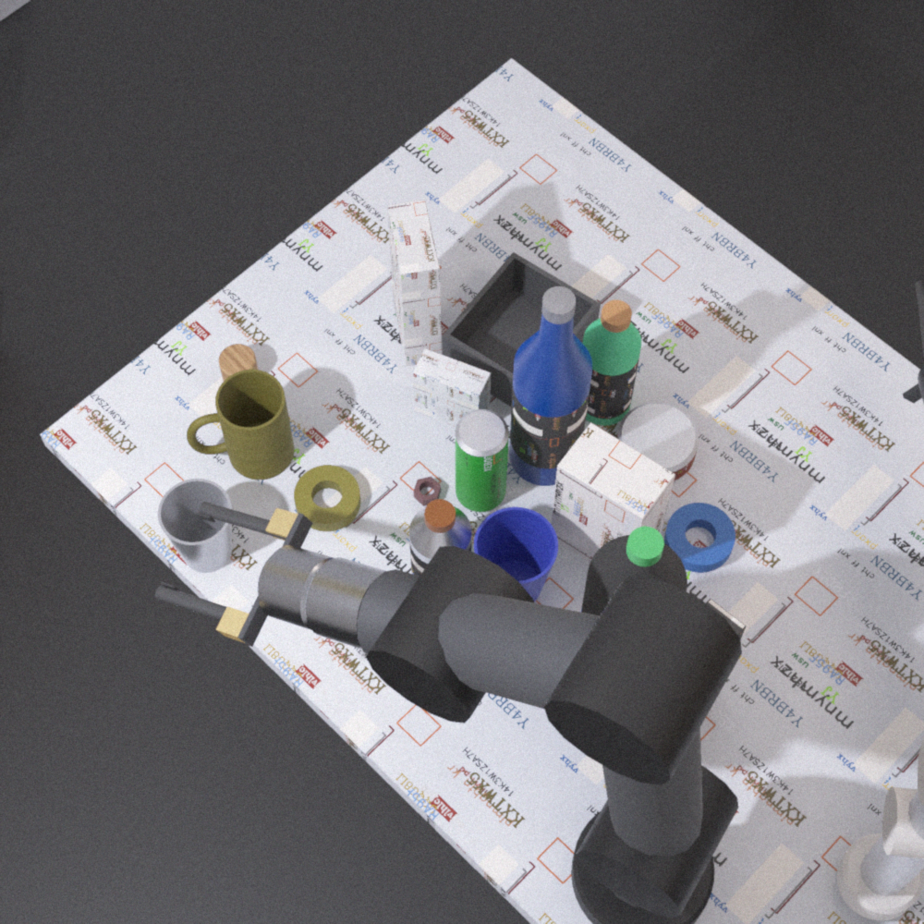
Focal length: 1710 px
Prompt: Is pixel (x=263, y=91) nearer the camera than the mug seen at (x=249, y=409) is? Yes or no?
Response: No.

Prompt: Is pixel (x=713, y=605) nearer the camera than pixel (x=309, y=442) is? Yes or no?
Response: Yes.

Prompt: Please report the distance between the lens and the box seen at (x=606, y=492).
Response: 1.61 m.

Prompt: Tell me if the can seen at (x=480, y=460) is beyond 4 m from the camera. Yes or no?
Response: No.

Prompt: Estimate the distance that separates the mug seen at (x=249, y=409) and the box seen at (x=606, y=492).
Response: 0.42 m.

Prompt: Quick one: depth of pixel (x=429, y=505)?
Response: 1.63 m.

